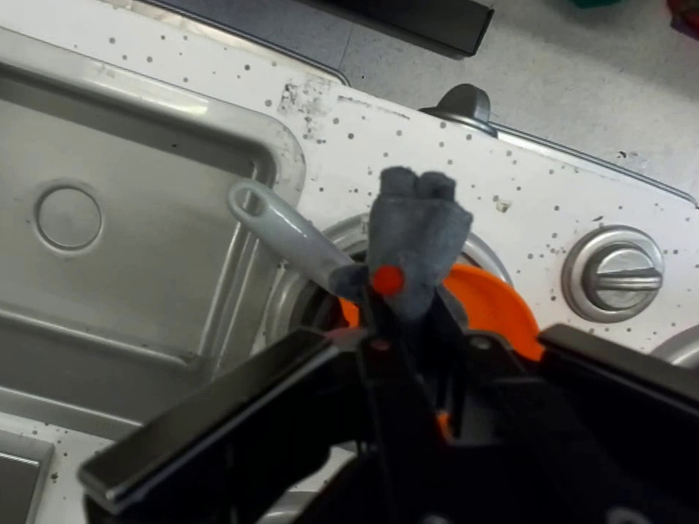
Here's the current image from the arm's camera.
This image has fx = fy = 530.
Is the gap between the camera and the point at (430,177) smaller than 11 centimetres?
No
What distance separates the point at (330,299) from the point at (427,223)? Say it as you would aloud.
Twelve centimetres
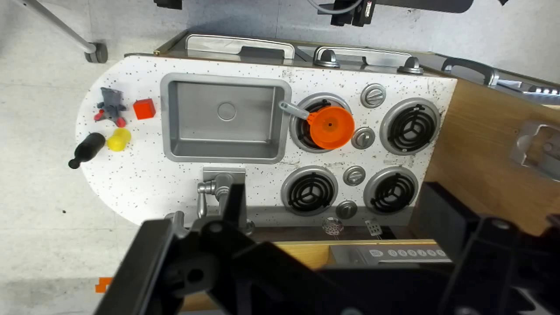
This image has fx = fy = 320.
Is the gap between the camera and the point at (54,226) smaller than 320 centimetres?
Yes
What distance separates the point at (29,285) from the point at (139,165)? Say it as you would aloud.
One hundred twenty-seven centimetres
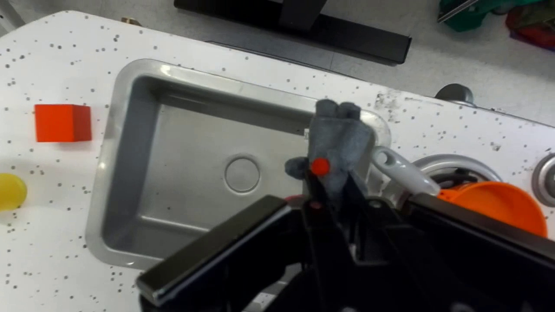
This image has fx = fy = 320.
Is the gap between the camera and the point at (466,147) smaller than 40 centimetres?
Yes
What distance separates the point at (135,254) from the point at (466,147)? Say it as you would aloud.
Thirty-two centimetres
